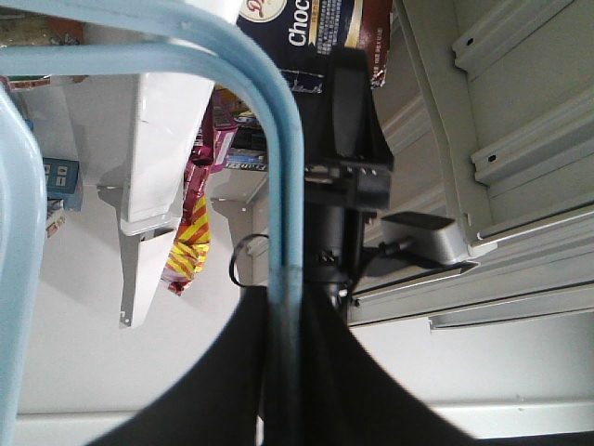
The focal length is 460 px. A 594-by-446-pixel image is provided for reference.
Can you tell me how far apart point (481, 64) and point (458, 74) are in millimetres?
23

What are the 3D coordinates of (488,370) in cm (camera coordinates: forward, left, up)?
(161.5, -70.7, -56.9)

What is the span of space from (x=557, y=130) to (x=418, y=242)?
0.133 meters

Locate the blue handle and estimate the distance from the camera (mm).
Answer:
(282, 187), 104 mm

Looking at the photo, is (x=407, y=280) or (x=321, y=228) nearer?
(x=321, y=228)

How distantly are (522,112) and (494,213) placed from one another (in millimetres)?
91

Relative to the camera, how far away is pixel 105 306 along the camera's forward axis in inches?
49.85

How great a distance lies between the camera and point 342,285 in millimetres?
315

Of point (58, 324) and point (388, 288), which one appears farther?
point (58, 324)

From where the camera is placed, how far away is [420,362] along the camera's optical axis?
1.533m

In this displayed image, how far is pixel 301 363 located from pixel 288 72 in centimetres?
23.5

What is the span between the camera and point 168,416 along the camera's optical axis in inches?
2.50

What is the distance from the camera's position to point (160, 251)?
40.5 centimetres

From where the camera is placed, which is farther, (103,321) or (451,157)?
(103,321)

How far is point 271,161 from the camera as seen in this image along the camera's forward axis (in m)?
0.104

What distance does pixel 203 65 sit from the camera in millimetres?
97

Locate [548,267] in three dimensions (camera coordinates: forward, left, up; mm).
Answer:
(683, -387, -88)

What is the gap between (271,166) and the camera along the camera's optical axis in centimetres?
10.4
